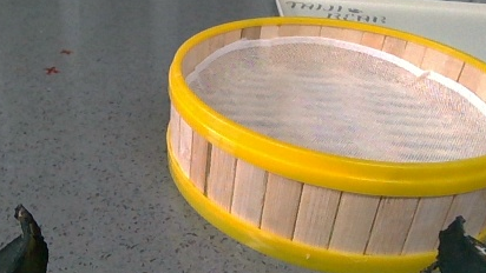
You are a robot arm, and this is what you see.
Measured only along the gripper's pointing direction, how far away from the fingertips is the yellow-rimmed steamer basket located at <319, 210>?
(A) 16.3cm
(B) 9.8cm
B
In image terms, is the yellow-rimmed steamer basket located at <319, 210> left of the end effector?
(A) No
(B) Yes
A
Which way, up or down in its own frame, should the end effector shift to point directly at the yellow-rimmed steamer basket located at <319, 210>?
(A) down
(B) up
A
